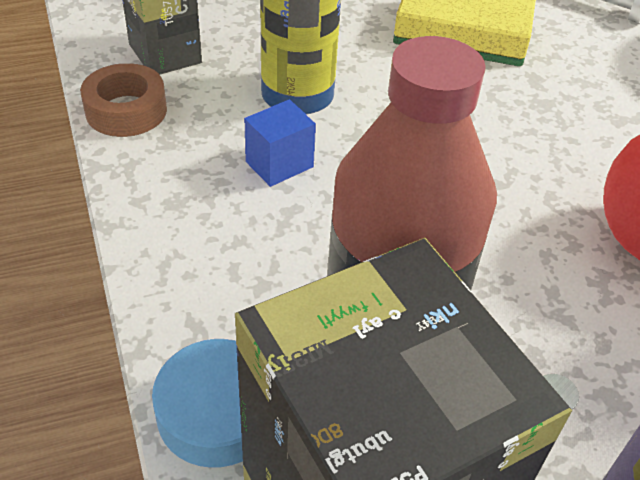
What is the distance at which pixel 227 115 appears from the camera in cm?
51.1

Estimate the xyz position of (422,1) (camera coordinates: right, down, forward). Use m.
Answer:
(0.074, -0.173, 0.568)

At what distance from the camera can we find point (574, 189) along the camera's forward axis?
0.48m

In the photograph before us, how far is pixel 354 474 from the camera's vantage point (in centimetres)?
20.7

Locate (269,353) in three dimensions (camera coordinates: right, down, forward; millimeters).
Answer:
(-15, 33, 231)

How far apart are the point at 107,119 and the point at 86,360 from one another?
885mm

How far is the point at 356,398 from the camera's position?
0.729 feet

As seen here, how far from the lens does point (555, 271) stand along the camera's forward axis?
1.416 feet

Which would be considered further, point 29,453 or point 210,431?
point 29,453

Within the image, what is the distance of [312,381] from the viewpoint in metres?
0.23

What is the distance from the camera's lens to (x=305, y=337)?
23.6 cm

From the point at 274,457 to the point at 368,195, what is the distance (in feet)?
0.31

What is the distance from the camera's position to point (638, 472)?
25.3 cm

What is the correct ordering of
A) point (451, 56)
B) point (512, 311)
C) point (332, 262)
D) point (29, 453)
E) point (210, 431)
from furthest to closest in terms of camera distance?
point (29, 453) > point (512, 311) > point (210, 431) > point (332, 262) > point (451, 56)

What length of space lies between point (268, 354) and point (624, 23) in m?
0.50

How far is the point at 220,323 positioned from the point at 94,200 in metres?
0.12

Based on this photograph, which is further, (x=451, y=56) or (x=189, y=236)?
(x=189, y=236)
